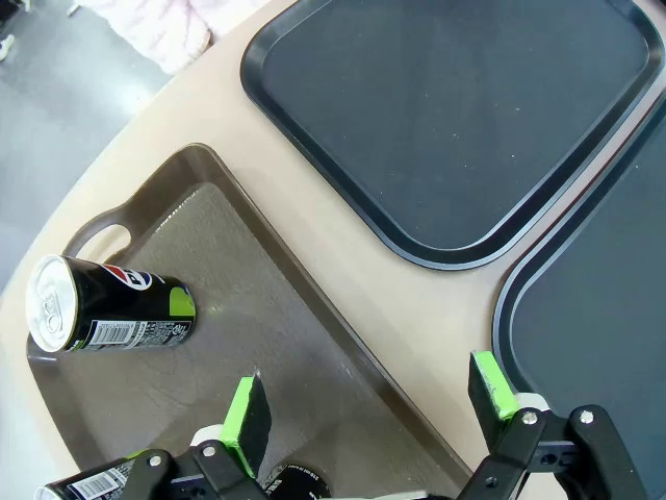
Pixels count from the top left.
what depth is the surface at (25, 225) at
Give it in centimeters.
It's 109.5 cm away.
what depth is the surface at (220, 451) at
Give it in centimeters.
It's 8.8 cm away.
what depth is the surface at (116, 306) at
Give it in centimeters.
It's 17.9 cm away.
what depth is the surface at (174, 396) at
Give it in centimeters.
It's 26.1 cm away.
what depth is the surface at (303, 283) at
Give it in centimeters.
It's 25.0 cm away.
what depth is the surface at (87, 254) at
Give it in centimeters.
It's 29.0 cm away.
